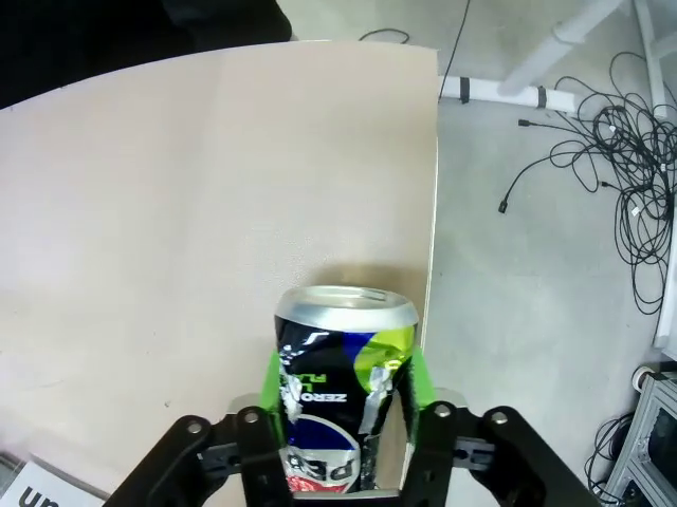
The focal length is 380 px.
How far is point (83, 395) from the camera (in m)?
0.199
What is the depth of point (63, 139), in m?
0.175
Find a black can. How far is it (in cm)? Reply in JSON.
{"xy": [344, 318], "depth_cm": 10.9}
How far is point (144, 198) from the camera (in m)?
0.172
